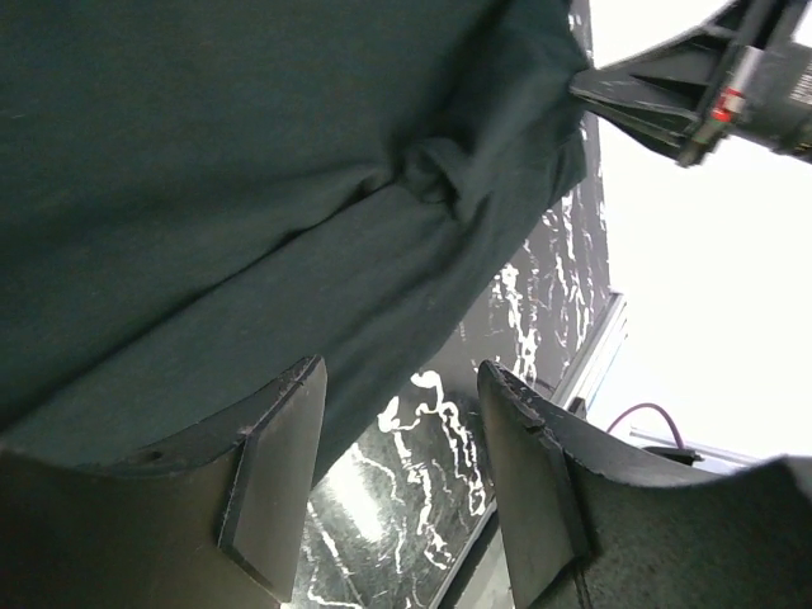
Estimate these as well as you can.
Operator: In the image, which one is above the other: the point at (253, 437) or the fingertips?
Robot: the fingertips
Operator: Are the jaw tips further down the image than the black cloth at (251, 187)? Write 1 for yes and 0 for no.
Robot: 1
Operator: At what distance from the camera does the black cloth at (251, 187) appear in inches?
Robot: 8.7
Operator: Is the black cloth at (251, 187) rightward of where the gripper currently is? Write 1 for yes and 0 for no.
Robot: 0
